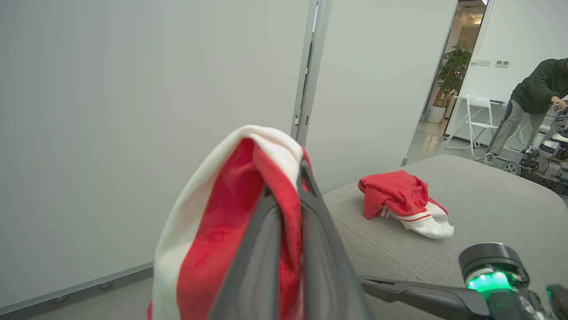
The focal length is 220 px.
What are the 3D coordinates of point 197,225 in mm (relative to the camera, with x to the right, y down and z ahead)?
(-40, 33, 98)

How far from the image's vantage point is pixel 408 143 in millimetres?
1381

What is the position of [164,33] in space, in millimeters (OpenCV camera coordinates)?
(-251, -244, 440)

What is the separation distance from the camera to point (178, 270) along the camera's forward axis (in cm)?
9.1

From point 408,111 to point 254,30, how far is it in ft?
3.414

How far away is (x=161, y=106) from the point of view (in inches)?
19.18

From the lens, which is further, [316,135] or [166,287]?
[316,135]

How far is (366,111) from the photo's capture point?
986mm

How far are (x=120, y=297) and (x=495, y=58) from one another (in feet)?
14.800

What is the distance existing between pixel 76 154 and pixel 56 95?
4.65 inches

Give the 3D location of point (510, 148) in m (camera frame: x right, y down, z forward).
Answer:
(2.850, -0.034, 2.633)

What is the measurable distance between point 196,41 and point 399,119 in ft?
3.625

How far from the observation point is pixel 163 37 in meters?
0.441

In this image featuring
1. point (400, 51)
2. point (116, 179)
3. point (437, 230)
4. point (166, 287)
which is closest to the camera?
point (166, 287)

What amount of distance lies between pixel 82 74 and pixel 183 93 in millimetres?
183

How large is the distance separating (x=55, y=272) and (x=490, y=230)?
1.001m

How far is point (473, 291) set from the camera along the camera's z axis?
13.3 cm

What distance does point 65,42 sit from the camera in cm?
35.4

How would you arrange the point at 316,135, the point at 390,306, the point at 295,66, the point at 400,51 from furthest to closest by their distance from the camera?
the point at 400,51 → the point at 316,135 → the point at 295,66 → the point at 390,306

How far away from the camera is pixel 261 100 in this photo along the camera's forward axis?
64.1 centimetres

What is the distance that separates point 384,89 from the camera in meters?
1.011

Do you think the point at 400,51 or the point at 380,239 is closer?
the point at 380,239

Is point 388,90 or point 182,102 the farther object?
point 388,90
